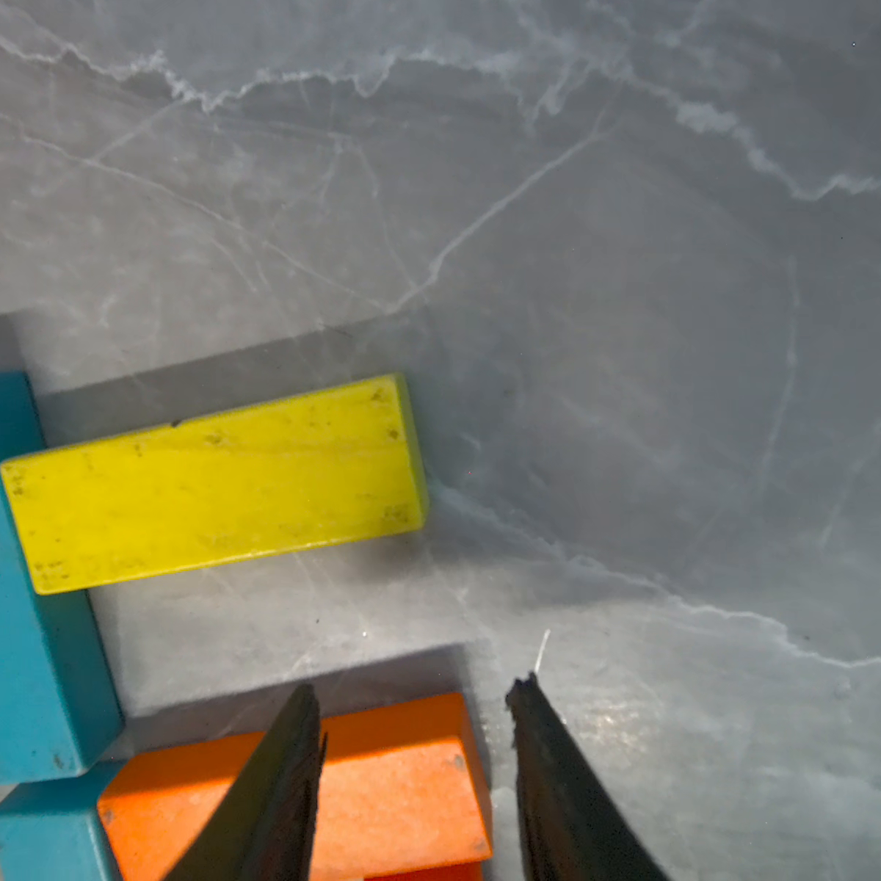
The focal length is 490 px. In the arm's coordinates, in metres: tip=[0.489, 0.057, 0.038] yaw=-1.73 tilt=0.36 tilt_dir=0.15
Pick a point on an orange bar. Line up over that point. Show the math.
Orange bar: pixel (391, 779)
Where the gripper would land: (432, 644)
Offset right in the image ~ -0.007 m
Offset up in the image ~ -0.023 m
Image right, in the arm's axes = (cos(yaw), sin(yaw)) = (cos(-1.73), sin(-1.73)) = (-0.159, -0.987)
Image up, in the arm's axes = (-sin(yaw), cos(yaw)) = (0.987, -0.159)
Move = offset right * image right + offset up * image up = -0.007 * (-0.159, -0.987) + (-0.023) * (0.987, -0.159) = (-0.022, 0.011) m
New position = tip + move = (0.489, 0.057) + (-0.022, 0.011) = (0.467, 0.068) m
Length of the move = sqrt((-0.022)**2 + 0.011**2) = 0.025 m
Already lined up (within 0.02 m)? 0.025 >= 0.02, so no
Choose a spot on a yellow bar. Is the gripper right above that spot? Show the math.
Yellow bar: pixel (216, 480)
Where the gripper would land: (432, 644)
Offset right in the image ~ -0.044 m
Offset up in the image ~ 0.040 m
Image right, in the arm's axes = (cos(yaw), sin(yaw)) = (cos(-1.73), sin(-1.73)) = (-0.159, -0.987)
Image up, in the arm's axes = (-sin(yaw), cos(yaw)) = (0.987, -0.159)
Move = offset right * image right + offset up * image up = -0.044 * (-0.159, -0.987) + 0.040 * (0.987, -0.159) = (0.046, 0.037) m
New position = tip + move = (0.489, 0.057) + (0.046, 0.037) = (0.535, 0.094) m
Length of the move = sqrt(0.046**2 + 0.037**2) = 0.059 m
Lined up (within 0.02 m)? 0.059 >= 0.02, so no
